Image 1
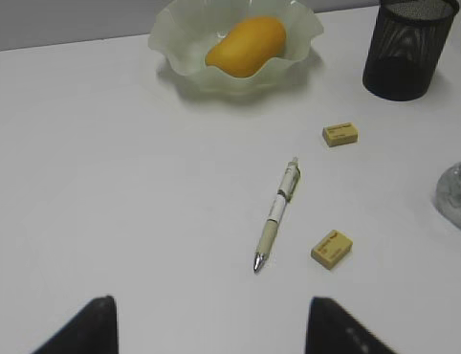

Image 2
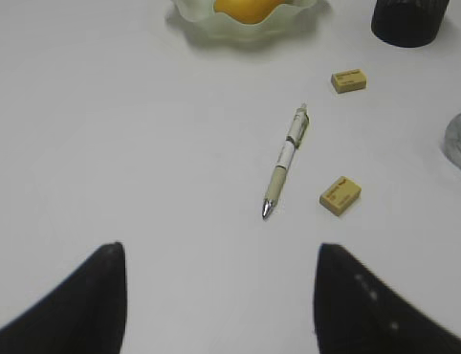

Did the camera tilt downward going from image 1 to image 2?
yes
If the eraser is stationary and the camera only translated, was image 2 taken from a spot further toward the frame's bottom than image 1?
yes
